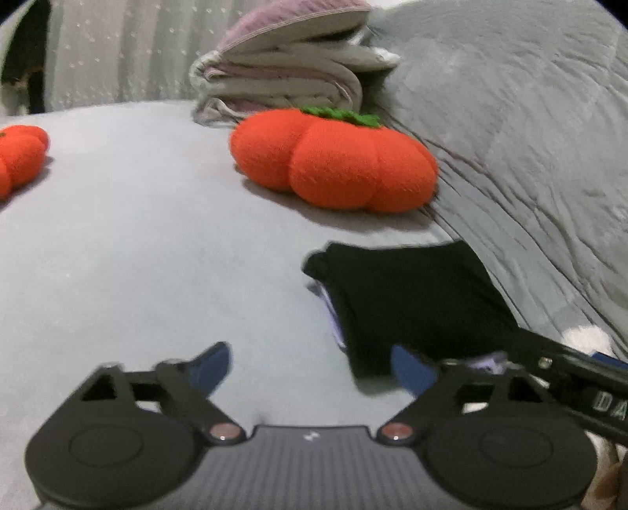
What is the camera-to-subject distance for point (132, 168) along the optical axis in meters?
0.45

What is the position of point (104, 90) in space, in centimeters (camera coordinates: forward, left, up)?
(147.0, 157.4, 141.1)

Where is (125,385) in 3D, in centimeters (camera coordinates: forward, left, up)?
(7.0, 5.6, -3.3)

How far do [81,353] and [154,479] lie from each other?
0.716ft

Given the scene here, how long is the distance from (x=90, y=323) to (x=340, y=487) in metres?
0.26

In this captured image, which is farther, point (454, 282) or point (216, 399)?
point (454, 282)

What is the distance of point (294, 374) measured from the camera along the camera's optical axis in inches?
8.74

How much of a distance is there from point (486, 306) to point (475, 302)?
0.055 feet

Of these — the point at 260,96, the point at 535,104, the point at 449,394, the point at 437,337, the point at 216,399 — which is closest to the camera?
the point at 449,394

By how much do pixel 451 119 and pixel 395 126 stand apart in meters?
0.21

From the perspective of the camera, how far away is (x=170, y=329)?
22.7 centimetres

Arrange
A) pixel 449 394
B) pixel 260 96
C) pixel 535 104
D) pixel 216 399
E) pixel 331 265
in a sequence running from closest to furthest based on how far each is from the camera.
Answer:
1. pixel 449 394
2. pixel 216 399
3. pixel 331 265
4. pixel 535 104
5. pixel 260 96

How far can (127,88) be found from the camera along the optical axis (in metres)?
1.54

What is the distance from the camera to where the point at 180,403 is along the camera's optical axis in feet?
0.22

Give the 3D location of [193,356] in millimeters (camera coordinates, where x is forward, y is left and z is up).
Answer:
(214, 94, -64)

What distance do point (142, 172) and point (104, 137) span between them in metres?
0.34

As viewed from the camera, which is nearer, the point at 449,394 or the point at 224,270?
the point at 449,394

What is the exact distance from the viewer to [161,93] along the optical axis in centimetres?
166.7

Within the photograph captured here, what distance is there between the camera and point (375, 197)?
39.8 cm

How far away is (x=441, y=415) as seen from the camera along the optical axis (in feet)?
0.21

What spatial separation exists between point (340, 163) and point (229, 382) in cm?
29.3

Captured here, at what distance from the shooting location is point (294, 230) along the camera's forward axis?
378 millimetres

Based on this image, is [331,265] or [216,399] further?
[331,265]
